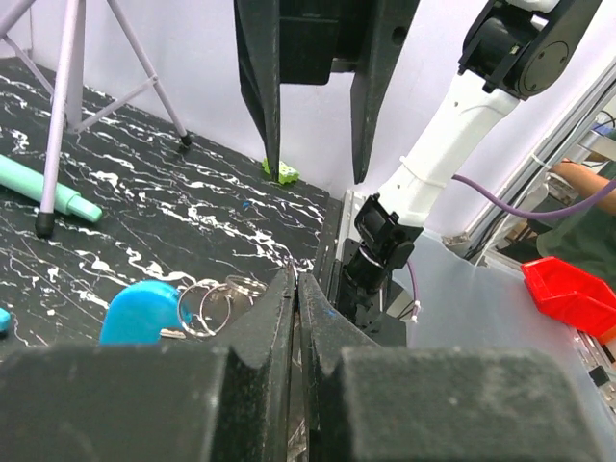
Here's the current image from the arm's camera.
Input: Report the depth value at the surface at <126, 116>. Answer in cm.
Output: ~73.6 cm.
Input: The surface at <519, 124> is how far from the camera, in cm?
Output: ~72.1 cm.
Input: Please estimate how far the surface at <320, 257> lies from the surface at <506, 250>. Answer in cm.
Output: ~54.7 cm.
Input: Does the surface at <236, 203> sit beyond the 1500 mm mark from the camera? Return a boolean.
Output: False
